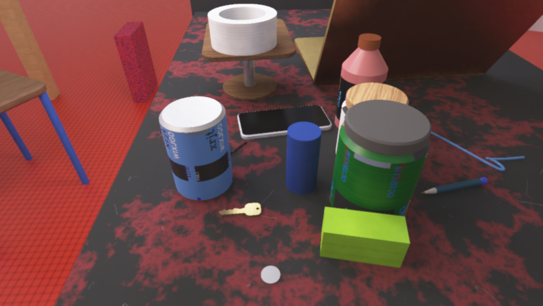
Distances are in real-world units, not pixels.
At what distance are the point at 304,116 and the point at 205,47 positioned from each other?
7.86 inches

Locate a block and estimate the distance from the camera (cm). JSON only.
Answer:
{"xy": [364, 237], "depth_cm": 31.5}

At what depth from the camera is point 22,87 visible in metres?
1.111

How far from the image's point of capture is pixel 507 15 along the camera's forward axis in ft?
1.749

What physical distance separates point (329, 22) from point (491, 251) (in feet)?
1.239

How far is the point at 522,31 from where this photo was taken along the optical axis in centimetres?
57.2

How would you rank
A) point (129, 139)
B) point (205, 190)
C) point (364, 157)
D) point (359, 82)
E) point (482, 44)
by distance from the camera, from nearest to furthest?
point (364, 157), point (205, 190), point (359, 82), point (482, 44), point (129, 139)

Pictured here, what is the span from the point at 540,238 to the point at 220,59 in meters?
0.469

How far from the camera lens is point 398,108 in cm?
34.1

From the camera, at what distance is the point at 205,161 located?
1.212ft

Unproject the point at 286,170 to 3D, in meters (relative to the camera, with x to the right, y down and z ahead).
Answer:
(0.019, 0.022, 0.411)

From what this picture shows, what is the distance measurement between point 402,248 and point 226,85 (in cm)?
44.9

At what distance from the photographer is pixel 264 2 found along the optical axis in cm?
106.3

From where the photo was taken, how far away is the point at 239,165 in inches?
18.21

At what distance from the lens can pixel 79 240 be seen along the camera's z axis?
1171 millimetres

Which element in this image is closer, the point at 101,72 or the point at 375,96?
the point at 375,96

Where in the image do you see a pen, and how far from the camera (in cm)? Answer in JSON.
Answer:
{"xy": [457, 186], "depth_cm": 41.5}

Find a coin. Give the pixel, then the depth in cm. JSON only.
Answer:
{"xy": [270, 274], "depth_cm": 32.7}

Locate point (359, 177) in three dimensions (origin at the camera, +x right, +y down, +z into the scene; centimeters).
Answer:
(8.8, 2.4, 32.6)

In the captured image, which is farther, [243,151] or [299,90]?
[299,90]
